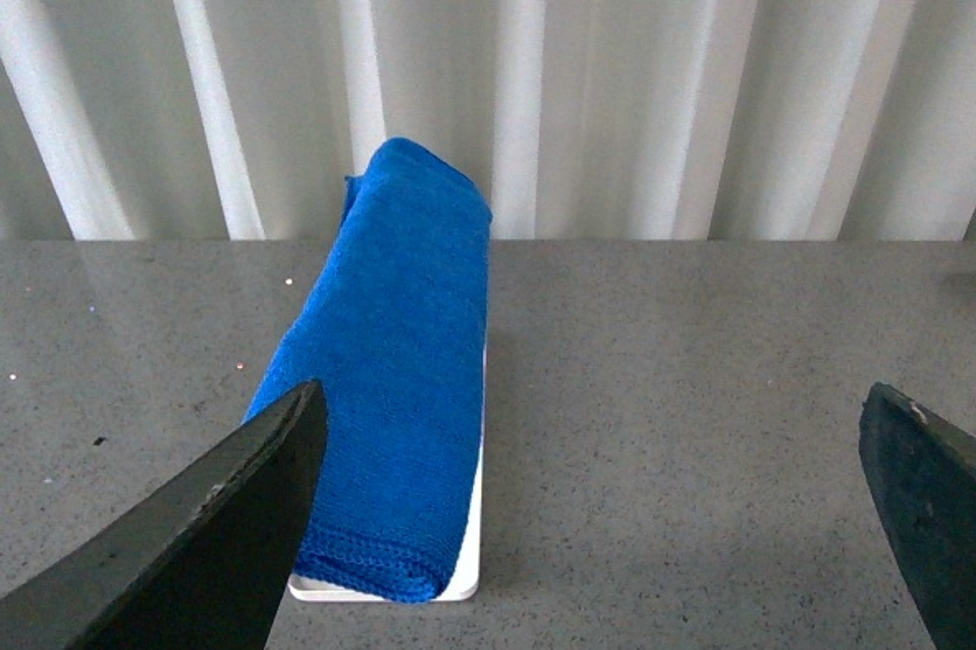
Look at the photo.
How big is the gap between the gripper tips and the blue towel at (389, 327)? Approx. 20.2 centimeters.
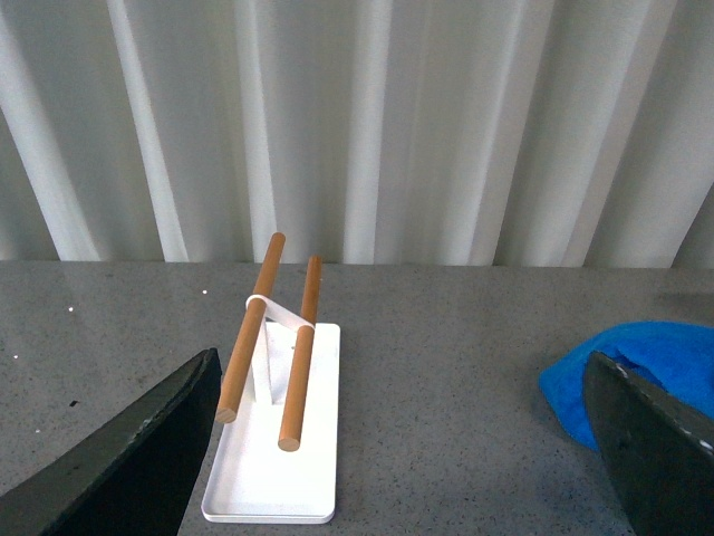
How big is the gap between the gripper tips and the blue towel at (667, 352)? Approx. 36.4 centimeters.
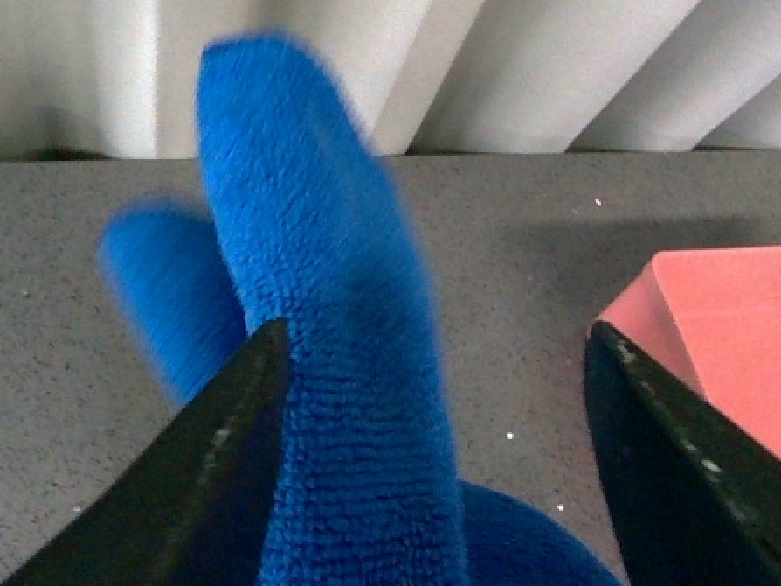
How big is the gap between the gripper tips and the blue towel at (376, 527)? Approx. 2.7 centimeters.
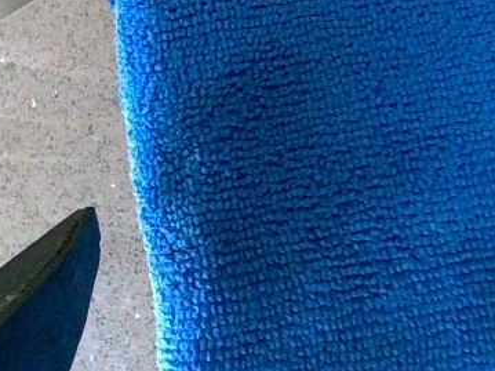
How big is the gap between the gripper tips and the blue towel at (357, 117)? Approx. 2.4 centimeters.
